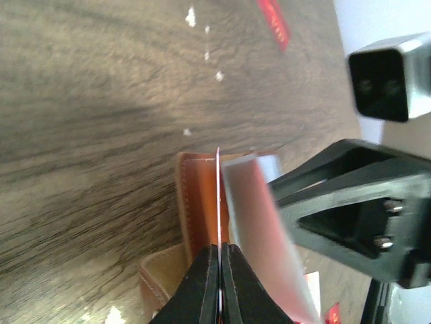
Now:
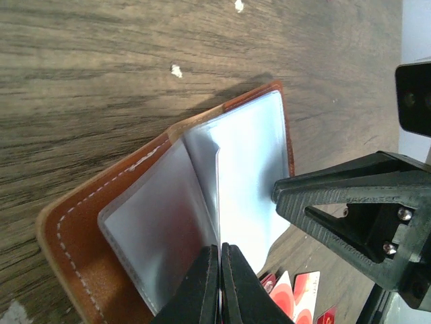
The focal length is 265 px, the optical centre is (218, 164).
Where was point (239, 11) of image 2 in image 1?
[219, 80]
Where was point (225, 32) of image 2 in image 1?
[213, 97]
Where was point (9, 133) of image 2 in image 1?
[99, 194]
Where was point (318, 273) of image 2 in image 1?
[317, 272]
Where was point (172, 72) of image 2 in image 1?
[184, 134]
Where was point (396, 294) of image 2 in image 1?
[395, 287]
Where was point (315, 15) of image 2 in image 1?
[274, 66]
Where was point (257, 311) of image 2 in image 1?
on the gripper
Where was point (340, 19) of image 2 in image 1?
[293, 64]
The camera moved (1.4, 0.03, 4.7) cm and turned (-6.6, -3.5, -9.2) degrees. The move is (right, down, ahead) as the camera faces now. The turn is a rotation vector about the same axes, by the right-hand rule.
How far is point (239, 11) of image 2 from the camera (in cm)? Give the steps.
In image 1: (219, 80)
Lens distortion: small
With the camera's turn undone = (219, 80) rotated by (6.6, 3.5, 9.2) degrees = (252, 47)
Parallax in y = 47 − 11 = 36 px
Pixels from centre = 47 − 164 = -117 px
Depth = (focal length × move down − pixels from centre × move ahead) / parallax = (265 × 0.03 − (-117) × 4.7) / 36 = (7.95 − (-549.9)) / 36 = 557.85 / 36 = 15.5 cm
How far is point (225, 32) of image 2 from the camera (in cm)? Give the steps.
In image 1: (213, 97)
Lens distortion: small
With the camera's turn undone = (213, 97) rotated by (6.6, 3.5, 9.2) degrees = (243, 65)
Parallax in y = 65 − 32 = 33 px
Pixels from centre = 65 − 164 = -99 px
Depth = (focal length × move down − pixels from centre × move ahead) / parallax = (265 × 0.03 − (-99) × 4.7) / 33 = (7.95 − (-465.3)) / 33 = 473.25 / 33 = 14.3 cm
